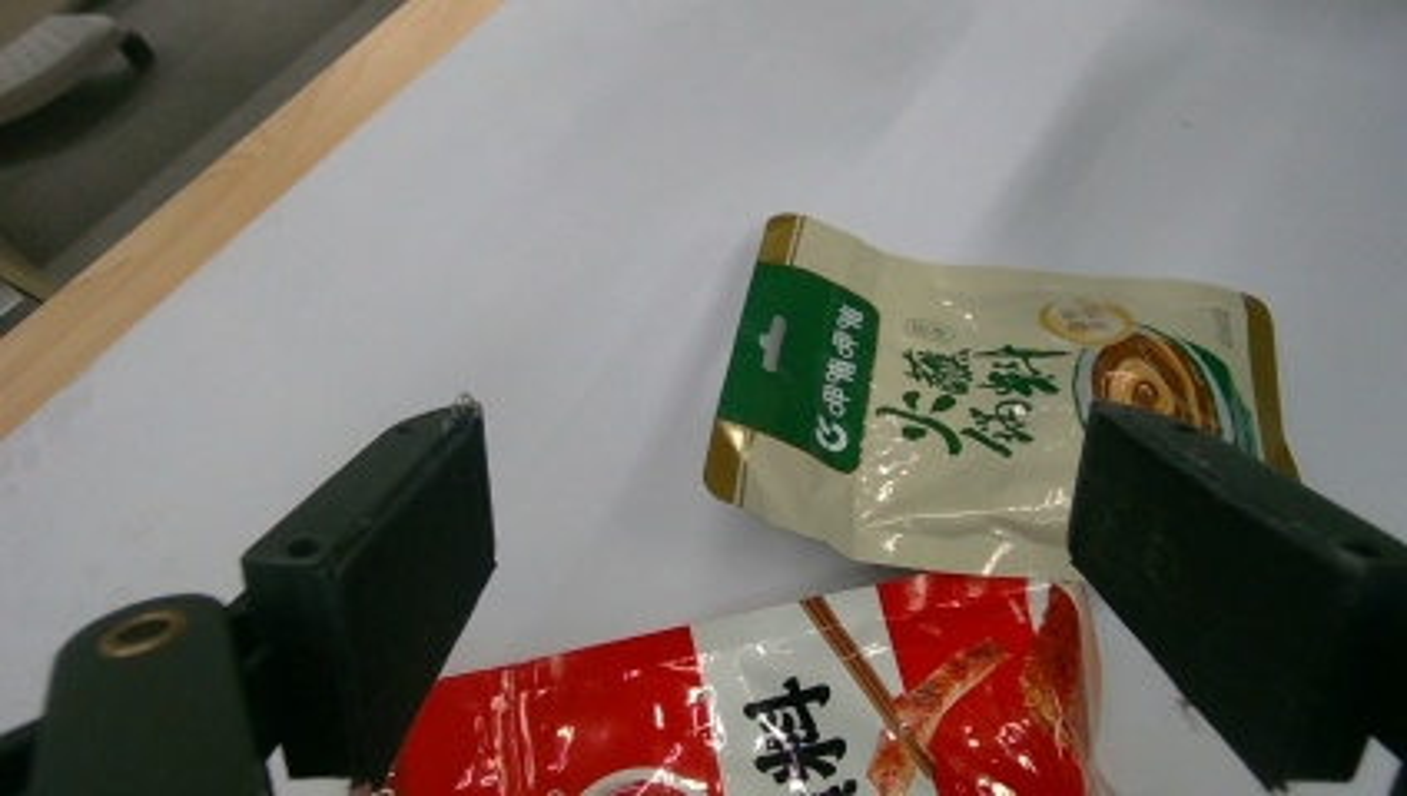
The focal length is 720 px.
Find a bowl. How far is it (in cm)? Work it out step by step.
Position in the image: (1153, 379)
Endpoints: (1078, 368), (1235, 396)
Size in the image = sqrt((1235 - 1078)**2 + (396 - 368)**2) = 159 px
Real size ~ 4.7 cm
Distance = focal length * real size / size in the image = 720 * 4.7 / 159 = 21.3 cm
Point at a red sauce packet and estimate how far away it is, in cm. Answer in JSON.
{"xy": [781, 711], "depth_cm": 20.8}
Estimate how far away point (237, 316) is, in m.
0.319
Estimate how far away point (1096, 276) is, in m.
0.265
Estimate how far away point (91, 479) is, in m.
0.291
